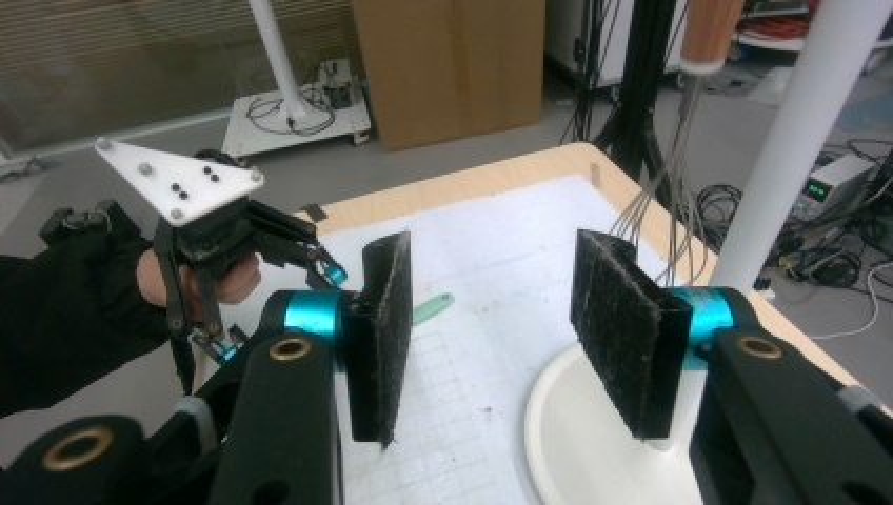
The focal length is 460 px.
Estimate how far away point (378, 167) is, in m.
1.91
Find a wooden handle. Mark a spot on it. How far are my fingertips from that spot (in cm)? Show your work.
Where the fingertips would meet: at (483, 278), depth ~ 11.2 cm
Wooden handle: at (704, 36), depth ~ 16.2 cm
Ahead = object depth - fingertip depth = 16.2 - 11.2 = 5.0 cm
Right of the fingertips ~ 8.3 cm
Down from the fingertips ~ -8.3 cm
Straight-line distance = sqrt(ahead**2 + right**2 + down**2) = sqrt(5.0**2 + 8.3**2 + (-8.3)**2) = 12.8 cm
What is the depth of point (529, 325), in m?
0.46
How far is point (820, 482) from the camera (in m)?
0.05
